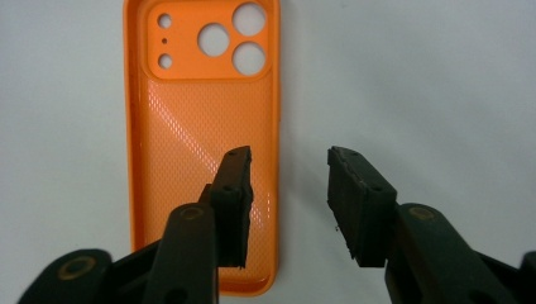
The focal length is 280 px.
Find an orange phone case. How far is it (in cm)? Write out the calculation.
Position in the image: (204, 108)
Edges: (128, 147), (277, 147)
Span in pixels = 277 - 128 = 149 px
True span ≈ 7.6 cm
Distance from the camera = focal length · true span / span in pixels = 280 · 7.6 / 149 = 14.3 cm
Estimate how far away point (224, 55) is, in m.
0.140
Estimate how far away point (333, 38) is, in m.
0.135
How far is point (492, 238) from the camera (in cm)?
13.4
